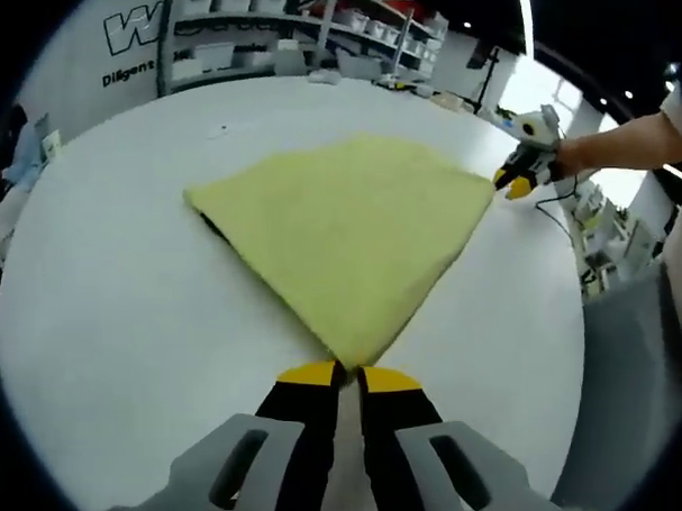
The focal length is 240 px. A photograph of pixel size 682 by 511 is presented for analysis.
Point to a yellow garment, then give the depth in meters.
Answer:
(347, 231), 0.184 meters

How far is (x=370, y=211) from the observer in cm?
21.1

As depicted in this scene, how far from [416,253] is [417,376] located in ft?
0.329

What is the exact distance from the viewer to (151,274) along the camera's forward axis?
13.2 cm

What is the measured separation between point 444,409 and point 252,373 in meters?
0.113

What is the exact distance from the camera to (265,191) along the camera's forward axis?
0.205 metres

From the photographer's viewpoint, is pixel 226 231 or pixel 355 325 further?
pixel 226 231

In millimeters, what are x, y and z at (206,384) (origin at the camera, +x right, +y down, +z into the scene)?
(-73, 69, 99)

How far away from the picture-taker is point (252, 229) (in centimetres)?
16.9

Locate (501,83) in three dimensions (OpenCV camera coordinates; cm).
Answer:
(346.8, -382.9, 329.5)

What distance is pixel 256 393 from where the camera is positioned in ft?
0.340

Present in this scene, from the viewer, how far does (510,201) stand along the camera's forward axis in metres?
0.338

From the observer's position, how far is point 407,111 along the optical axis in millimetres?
634

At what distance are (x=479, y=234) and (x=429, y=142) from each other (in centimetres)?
29.2

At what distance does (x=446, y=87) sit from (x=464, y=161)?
5.210 metres

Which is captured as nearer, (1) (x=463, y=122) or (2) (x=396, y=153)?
(2) (x=396, y=153)

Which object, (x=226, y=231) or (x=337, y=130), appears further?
(x=337, y=130)

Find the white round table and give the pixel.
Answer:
[111,327]

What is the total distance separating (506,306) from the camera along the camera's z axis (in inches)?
6.90
